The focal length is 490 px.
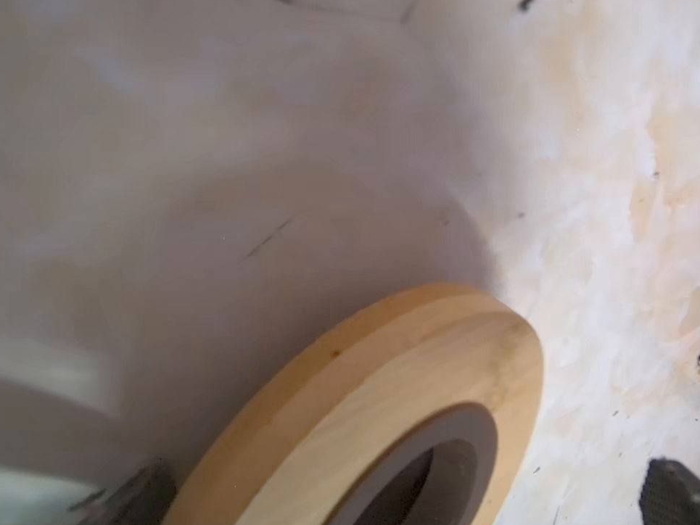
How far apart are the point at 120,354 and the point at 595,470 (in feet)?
0.808

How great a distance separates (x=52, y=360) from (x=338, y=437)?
0.047 meters

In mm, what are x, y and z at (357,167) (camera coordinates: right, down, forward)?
(2, -18, 95)

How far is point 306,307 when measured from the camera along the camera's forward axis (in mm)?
104

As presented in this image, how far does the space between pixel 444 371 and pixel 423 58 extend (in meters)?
0.057

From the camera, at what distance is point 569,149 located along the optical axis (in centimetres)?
12.4

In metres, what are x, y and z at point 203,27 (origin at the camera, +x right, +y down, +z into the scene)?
(-0.021, -0.032, 0.071)

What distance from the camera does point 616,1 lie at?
108mm

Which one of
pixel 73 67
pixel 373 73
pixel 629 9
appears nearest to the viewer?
pixel 73 67

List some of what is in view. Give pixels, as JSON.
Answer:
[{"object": "loose wooden ring", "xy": [343, 457]}]

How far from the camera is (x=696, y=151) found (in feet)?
0.524

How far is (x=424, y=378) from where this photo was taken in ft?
0.297

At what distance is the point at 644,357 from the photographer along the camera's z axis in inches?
8.59

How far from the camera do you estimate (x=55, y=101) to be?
0.068m

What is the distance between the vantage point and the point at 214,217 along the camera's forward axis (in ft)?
0.281

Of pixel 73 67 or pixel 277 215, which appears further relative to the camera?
pixel 277 215

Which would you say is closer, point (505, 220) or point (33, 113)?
point (33, 113)

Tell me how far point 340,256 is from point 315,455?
0.122 ft
